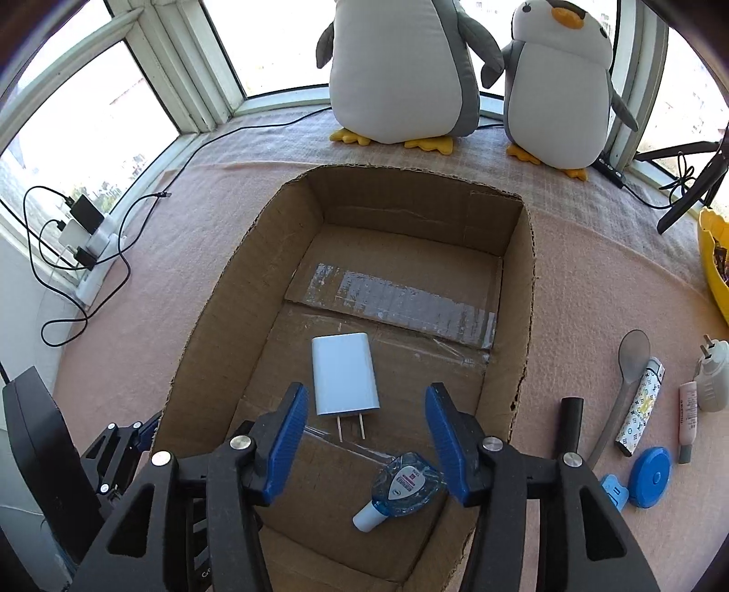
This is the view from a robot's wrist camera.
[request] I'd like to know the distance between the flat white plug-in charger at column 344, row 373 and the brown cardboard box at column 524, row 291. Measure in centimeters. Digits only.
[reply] 11.0
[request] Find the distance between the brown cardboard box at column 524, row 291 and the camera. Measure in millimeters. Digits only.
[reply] 128
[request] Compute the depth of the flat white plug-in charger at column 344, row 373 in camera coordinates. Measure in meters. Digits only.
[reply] 0.161
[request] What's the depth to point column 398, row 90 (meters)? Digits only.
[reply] 0.217
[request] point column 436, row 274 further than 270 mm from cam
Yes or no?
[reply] No
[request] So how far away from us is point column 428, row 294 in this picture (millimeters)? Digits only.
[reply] 191
